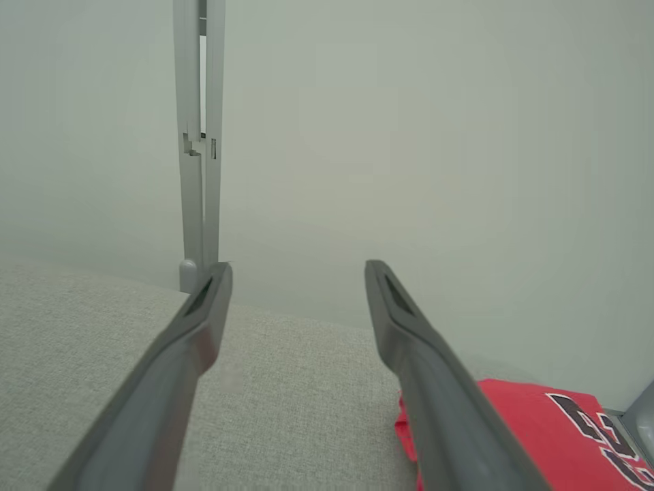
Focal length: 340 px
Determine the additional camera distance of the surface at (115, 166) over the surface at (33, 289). around 266 millimeters
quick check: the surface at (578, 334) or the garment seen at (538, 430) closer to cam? the garment seen at (538, 430)
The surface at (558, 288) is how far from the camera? around 646 millimeters
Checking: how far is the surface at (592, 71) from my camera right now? around 495 millimeters
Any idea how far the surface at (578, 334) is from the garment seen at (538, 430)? around 535 millimeters
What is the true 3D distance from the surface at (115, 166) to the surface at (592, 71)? around 797 millimeters
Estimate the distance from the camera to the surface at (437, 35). around 488 millimeters
